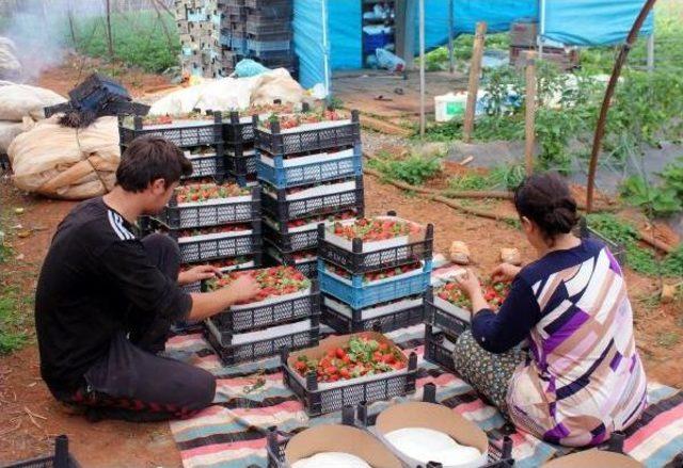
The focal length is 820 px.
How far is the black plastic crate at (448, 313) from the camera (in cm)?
463.3
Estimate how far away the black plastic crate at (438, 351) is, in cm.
478.9
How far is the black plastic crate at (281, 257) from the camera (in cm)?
553.9
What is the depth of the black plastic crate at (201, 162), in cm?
596.9
